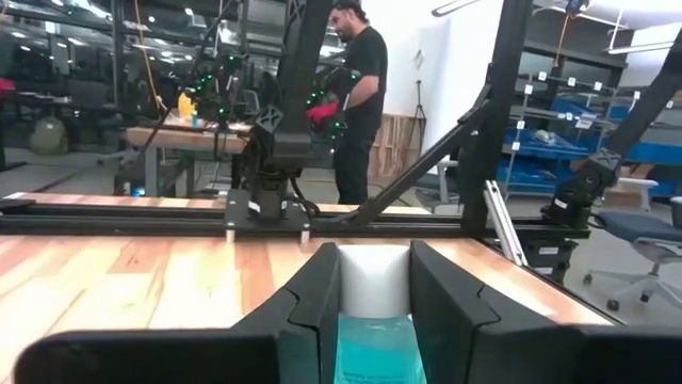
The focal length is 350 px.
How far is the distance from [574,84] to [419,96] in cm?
209.9

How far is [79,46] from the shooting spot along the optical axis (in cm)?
357.2

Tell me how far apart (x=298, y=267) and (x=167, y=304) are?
0.154 m

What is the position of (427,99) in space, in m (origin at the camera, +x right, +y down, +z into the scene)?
(1.181, -1.333, 4.812)

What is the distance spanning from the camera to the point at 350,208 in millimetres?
719

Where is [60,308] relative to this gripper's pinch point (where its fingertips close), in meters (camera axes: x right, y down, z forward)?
(-0.257, 0.080, 0.188)

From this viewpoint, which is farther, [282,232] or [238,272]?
[282,232]

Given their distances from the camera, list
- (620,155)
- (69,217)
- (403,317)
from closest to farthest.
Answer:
1. (403,317)
2. (69,217)
3. (620,155)

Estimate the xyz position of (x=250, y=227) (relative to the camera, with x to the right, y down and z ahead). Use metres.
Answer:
(-0.128, 0.045, 0.478)

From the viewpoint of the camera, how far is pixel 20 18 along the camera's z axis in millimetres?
3381

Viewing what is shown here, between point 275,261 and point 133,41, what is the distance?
4361 millimetres

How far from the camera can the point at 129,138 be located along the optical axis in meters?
1.524

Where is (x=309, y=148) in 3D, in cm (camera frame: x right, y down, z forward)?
(-4.7, -6.4, 47.9)

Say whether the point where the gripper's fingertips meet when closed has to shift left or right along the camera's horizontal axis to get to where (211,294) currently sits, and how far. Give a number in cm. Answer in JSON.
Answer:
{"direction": "left", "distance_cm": 14.3}

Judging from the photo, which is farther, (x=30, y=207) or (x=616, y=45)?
(x=616, y=45)

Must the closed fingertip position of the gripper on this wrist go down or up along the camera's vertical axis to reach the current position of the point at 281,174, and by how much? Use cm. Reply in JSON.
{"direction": "up", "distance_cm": 4.9}

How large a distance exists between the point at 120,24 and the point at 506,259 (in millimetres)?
4564

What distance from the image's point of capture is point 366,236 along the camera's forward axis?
0.556m

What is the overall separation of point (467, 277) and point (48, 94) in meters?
4.475

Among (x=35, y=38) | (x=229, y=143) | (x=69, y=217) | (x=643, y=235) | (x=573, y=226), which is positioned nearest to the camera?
(x=69, y=217)

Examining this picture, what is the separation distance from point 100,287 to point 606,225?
107.67 inches

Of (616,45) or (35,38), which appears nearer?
(35,38)

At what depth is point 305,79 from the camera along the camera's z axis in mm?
446

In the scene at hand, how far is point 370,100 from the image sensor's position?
6.434 feet

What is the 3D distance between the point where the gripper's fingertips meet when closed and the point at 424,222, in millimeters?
528

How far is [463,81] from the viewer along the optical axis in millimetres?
4259

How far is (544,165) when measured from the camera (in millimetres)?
4714
